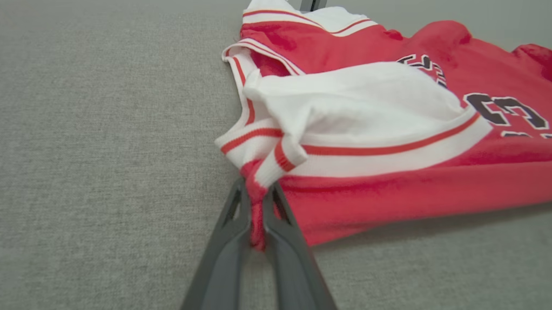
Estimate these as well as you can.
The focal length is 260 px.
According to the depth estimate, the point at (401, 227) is 147 mm from the camera.
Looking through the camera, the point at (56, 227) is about 112 mm away.
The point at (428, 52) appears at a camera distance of 257 mm.
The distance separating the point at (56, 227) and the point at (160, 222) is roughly 46 mm.
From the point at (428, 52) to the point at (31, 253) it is 325 mm.
